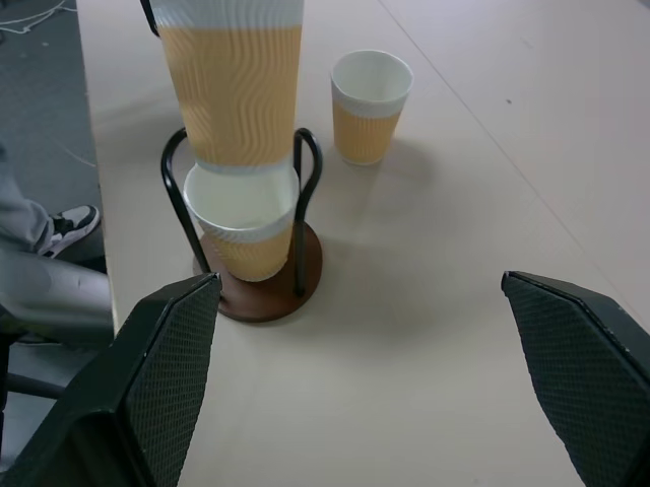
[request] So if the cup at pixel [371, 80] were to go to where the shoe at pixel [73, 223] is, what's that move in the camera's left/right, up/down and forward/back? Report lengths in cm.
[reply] Left: 75.5 centimetres, down: 9.4 centimetres and forward: 77.1 centimetres.
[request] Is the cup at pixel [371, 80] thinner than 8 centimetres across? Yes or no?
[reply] Yes.
